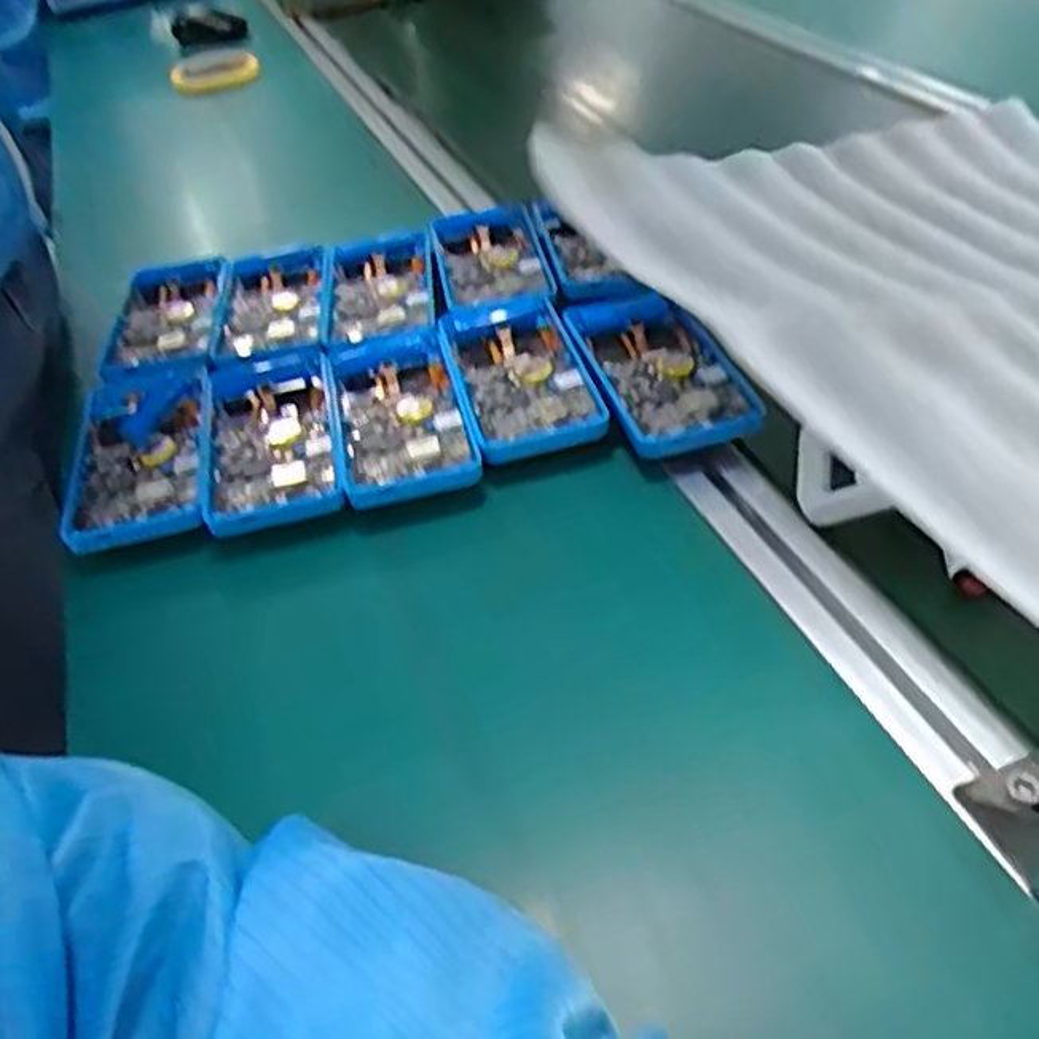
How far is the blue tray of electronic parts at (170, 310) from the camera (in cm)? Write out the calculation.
Opposite edges: (103, 377), (225, 260)
Real size ≈ 11.5 cm
Apparent size = sqrt((225 - 103)^2 + (377 - 260)^2) = 169 px
Focal length ≈ 920 px
Distance from the camera = focal length * real size / apparent size = 920 * 11.5 / 169 = 62.6 cm
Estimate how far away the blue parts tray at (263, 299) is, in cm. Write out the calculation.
Opposite edges: (265, 255), (265, 358)
Real size ≈ 7.0 cm
Apparent size = 358 - 255 = 103 px
Distance from the camera = focal length * real size / apparent size = 920 * 7.0 / 103 = 62.5 cm
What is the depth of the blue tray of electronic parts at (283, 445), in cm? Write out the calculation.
Opposite edges: (277, 358), (276, 527)
Real size ≈ 9.3 cm
Apparent size = sqrt((277 - 276)^2 + (527 - 358)^2) = 169 px
Distance from the camera = focal length * real size / apparent size = 920 * 9.3 / 169 = 50.6 cm
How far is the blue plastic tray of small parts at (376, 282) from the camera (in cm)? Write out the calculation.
Opposite edges: (382, 237), (381, 338)
Real size ≈ 6.8 cm
Apparent size = sqrt((382 - 381)^2 + (338 - 237)^2) = 101 px
Distance from the camera = focal length * real size / apparent size = 920 * 6.8 / 101 = 61.9 cm
